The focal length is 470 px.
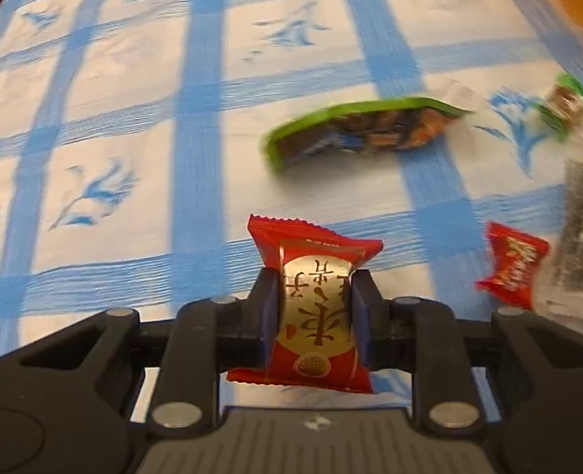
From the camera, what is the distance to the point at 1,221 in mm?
261

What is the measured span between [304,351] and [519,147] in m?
0.161

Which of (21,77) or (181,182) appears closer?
(181,182)

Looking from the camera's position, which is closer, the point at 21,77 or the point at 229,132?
the point at 229,132

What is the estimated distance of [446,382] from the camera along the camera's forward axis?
2.81 inches

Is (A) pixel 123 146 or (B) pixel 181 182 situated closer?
(B) pixel 181 182

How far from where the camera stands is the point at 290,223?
0.169 metres

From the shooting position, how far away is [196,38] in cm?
31.0

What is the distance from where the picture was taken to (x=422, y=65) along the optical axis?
26.2 centimetres

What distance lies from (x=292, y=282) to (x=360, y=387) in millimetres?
43

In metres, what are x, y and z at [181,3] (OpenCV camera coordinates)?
(-0.090, -0.182, 0.336)

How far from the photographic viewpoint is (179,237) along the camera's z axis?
0.235 m

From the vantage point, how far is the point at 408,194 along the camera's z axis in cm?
22.4

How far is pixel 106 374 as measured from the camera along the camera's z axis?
0.077 metres

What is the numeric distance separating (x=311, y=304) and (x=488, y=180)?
0.417ft

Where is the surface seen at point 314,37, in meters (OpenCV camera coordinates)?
(0.015, -0.130, 0.290)

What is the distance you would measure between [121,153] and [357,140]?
5.57 inches

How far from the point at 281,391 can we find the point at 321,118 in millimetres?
120

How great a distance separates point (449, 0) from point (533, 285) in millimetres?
215

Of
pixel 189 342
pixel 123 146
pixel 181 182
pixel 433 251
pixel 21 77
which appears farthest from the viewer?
pixel 21 77

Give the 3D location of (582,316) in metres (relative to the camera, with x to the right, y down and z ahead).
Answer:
(0.120, 0.038, 0.169)

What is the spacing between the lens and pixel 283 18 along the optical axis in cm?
30.5

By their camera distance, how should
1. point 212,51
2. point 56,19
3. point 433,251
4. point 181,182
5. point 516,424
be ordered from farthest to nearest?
point 56,19, point 212,51, point 181,182, point 433,251, point 516,424
